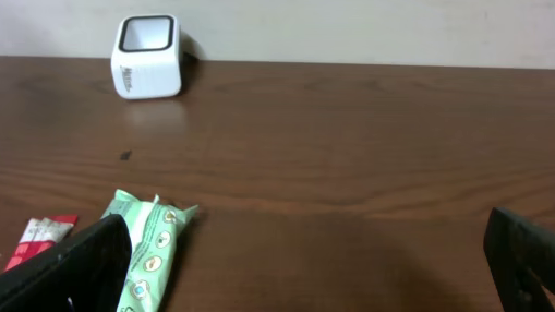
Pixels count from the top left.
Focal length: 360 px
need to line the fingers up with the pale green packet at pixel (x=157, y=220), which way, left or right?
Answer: Left
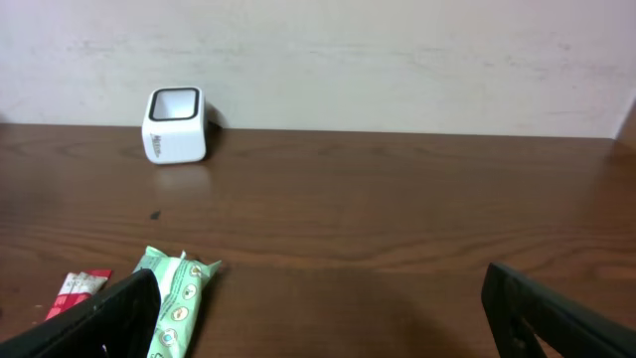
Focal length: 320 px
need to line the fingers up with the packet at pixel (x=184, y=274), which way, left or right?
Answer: Left
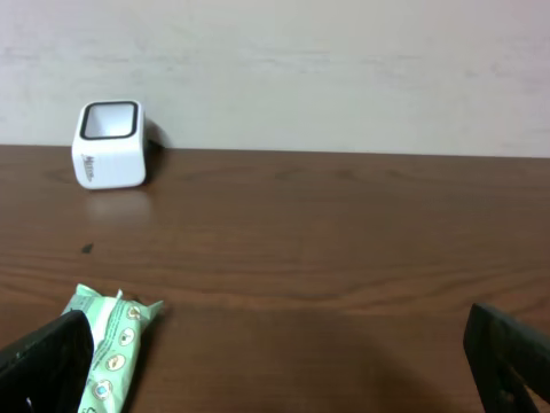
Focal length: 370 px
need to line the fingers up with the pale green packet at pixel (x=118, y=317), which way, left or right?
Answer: Left
